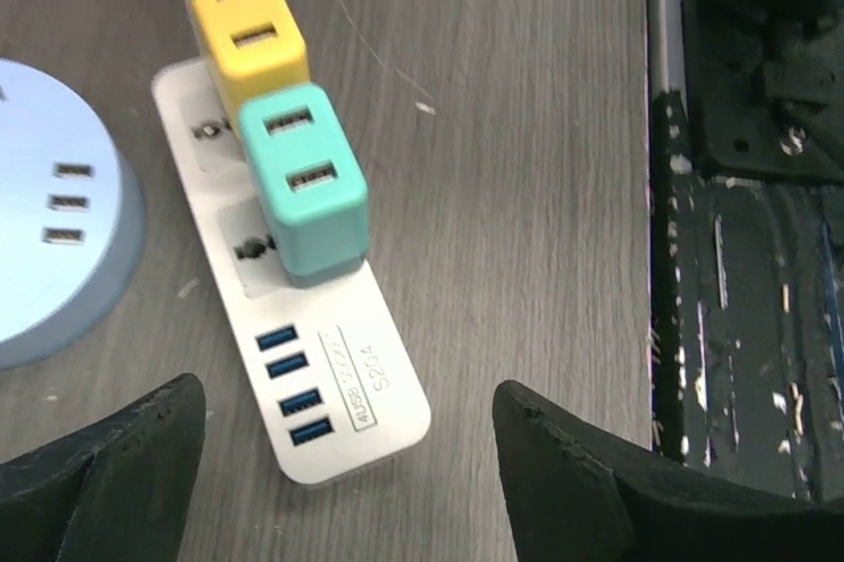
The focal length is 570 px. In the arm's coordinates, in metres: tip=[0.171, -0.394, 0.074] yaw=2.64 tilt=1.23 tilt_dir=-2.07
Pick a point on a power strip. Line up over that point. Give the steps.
Power strip: pixel (327, 364)
Going straight down, the gripper lands at: (348, 409)
Error right in the picture ~ -0.007 m
Error up in the picture ~ 0.015 m
Picture right, in the arm's axes = (cos(yaw), sin(yaw)) = (cos(2.64), sin(2.64)) = (-0.877, 0.481)
Picture up, in the arm's axes = (-sin(yaw), cos(yaw)) = (-0.481, -0.877)
Move = error right * picture right + error up * picture up = -0.007 * (-0.877, 0.481) + 0.015 * (-0.481, -0.877) = (-0.001, -0.017) m
Target = tip + move = (0.171, -0.394) + (-0.001, -0.017) = (0.170, -0.411) m
Length of the move = sqrt((-0.001)**2 + (-0.017)**2) = 0.017 m
Lined up already (within 0.02 m)? 0.017 < 0.02, so yes
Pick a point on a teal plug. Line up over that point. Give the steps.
Teal plug: pixel (312, 188)
Going straight down, the gripper lands at: (348, 409)
Error right in the picture ~ -0.008 m
Error up in the picture ~ 0.046 m
Picture right, in the arm's axes = (cos(yaw), sin(yaw)) = (cos(2.64), sin(2.64)) = (-0.877, 0.481)
Picture up, in the arm's axes = (-sin(yaw), cos(yaw)) = (-0.481, -0.877)
Move = error right * picture right + error up * picture up = -0.008 * (-0.877, 0.481) + 0.046 * (-0.481, -0.877) = (-0.015, -0.044) m
Target = tip + move = (0.171, -0.394) + (-0.015, -0.044) = (0.156, -0.438) m
Length of the move = sqrt((-0.015)**2 + (-0.044)**2) = 0.046 m
Lined up already (within 0.02 m)? 0.046 >= 0.02, so no
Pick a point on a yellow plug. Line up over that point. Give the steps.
Yellow plug: pixel (246, 29)
Going straight down, the gripper lands at: (348, 409)
Error right in the picture ~ -0.028 m
Error up in the picture ~ 0.095 m
Picture right, in the arm's axes = (cos(yaw), sin(yaw)) = (cos(2.64), sin(2.64)) = (-0.877, 0.481)
Picture up, in the arm's axes = (-sin(yaw), cos(yaw)) = (-0.481, -0.877)
Move = error right * picture right + error up * picture up = -0.028 * (-0.877, 0.481) + 0.095 * (-0.481, -0.877) = (-0.021, -0.097) m
Target = tip + move = (0.171, -0.394) + (-0.021, -0.097) = (0.150, -0.491) m
Length of the move = sqrt((-0.021)**2 + (-0.097)**2) = 0.099 m
Lined up already (within 0.02 m)? 0.099 >= 0.02, so no
